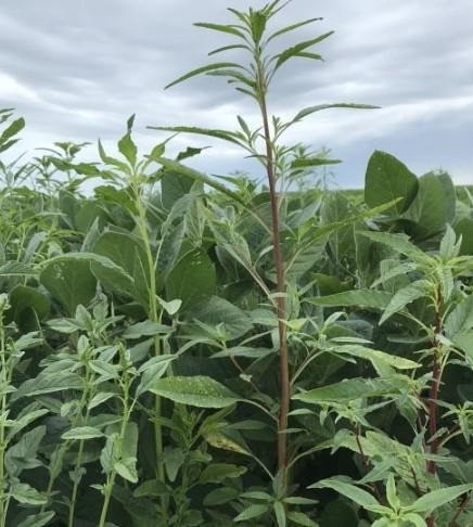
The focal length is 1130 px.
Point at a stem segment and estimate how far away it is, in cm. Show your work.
Pixel: (282, 291)
Edge pixels: (259, 69), (285, 483)
Apparent span = √((285 − 259)² + (483 − 69)²) = 415 px
Actual span ≈ 47.2 cm
Depth = focal length × actual span / apparent span = 1130 × 47.2 / 415 = 128.5 cm
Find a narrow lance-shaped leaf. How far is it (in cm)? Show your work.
Pixel: (345, 390)
Edge pixels: (293, 398), (390, 386)
Apparent span = √((390 − 293)² + (398 − 386)²) = 98 px
Actual span ≈ 9.9 cm
Depth = focal length × actual span / apparent span = 1130 × 9.9 / 98 = 114.2 cm
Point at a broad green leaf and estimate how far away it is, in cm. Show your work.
Pixel: (194, 391)
Edge pixels: (152, 385), (239, 398)
Apparent span = √((239 − 152)² + (398 − 385)²) = 88 px
Actual span ≈ 9.7 cm
Depth = focal length × actual span / apparent span = 1130 × 9.7 / 88 = 124.6 cm
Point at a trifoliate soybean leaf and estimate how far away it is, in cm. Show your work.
Pixel: (432, 205)
Edge pixels: (421, 239), (444, 172)
Apparent span = √((444 − 421)² + (239 − 172)²) = 71 px
Actual span ≈ 10.3 cm
Depth = focal length × actual span / apparent span = 1130 × 10.3 / 71 = 163.9 cm
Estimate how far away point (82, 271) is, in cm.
148.3
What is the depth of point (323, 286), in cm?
148.5
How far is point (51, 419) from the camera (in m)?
1.390
